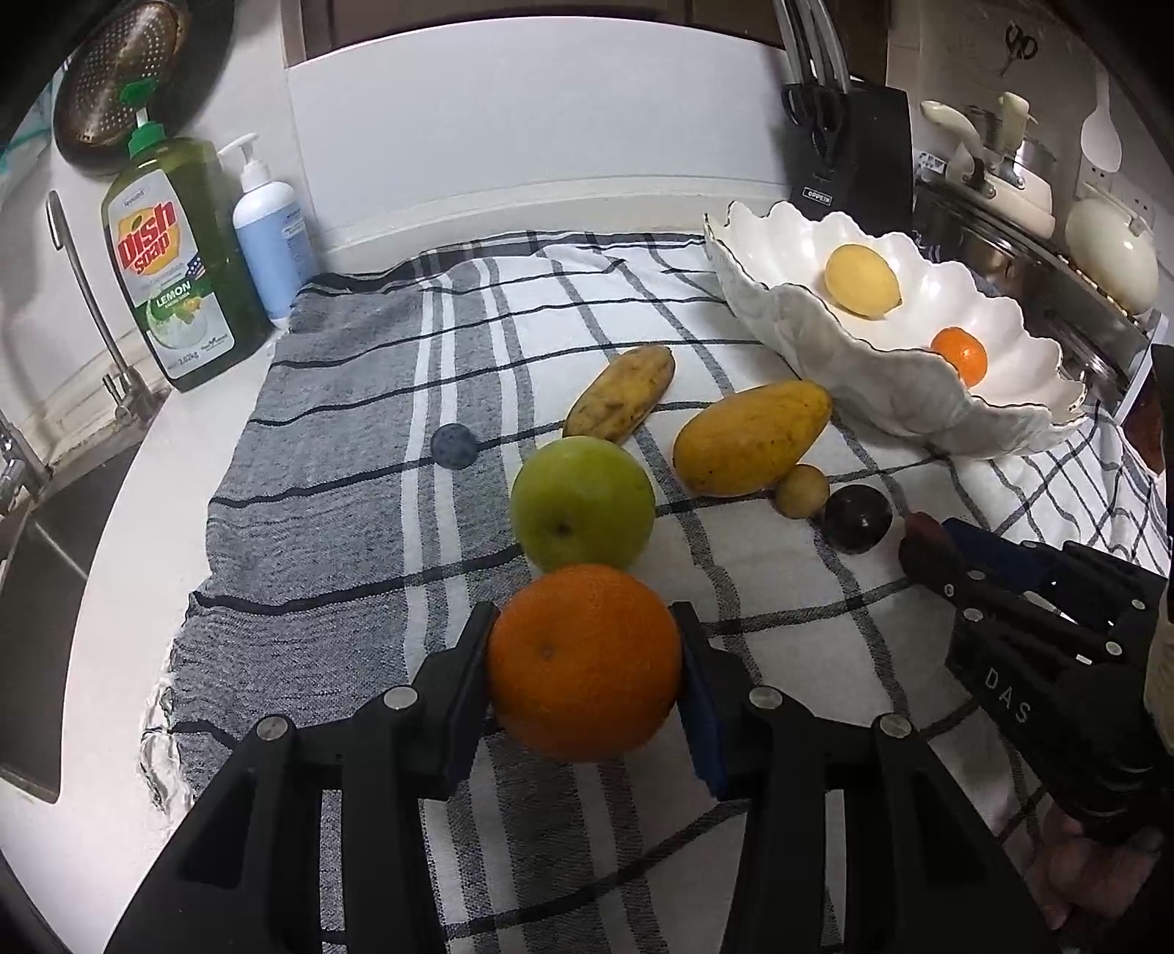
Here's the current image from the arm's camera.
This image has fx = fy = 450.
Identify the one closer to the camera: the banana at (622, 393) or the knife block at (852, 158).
the banana

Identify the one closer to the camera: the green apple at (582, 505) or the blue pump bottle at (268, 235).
the green apple

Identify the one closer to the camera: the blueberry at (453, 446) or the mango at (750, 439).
the mango

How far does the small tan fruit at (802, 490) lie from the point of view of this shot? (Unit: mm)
165 mm

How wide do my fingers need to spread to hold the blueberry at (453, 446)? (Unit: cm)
2.3 cm

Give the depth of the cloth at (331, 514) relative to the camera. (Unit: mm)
183 mm

